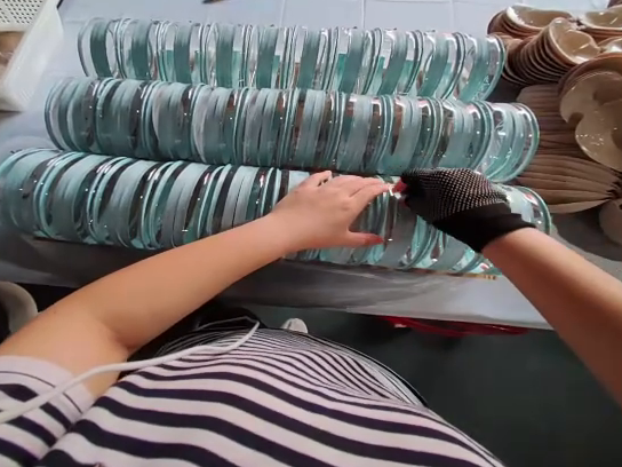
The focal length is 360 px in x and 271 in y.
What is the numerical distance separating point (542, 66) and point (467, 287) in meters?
0.57

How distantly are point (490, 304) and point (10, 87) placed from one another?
1048 mm

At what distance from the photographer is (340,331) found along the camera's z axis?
137.5 centimetres

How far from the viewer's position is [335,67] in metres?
0.52

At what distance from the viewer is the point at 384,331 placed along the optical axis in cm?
141.2

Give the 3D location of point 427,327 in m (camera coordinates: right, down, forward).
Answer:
(0.370, 0.394, 1.281)

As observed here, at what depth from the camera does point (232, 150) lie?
48.8 cm

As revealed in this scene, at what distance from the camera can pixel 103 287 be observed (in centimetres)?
29.0

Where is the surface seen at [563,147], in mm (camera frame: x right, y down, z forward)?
(465, -215, 696)

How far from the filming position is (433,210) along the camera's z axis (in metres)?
0.39

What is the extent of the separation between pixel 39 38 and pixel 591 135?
110.4 cm

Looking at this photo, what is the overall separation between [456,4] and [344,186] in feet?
3.03

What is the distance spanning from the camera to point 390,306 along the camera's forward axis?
636 millimetres

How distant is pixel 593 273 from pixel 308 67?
0.48m

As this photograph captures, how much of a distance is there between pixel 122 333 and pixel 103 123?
379 millimetres

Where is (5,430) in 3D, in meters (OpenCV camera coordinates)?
(-0.148, 0.125, 0.178)

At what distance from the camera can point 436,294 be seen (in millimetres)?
667

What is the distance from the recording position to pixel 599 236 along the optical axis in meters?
0.75
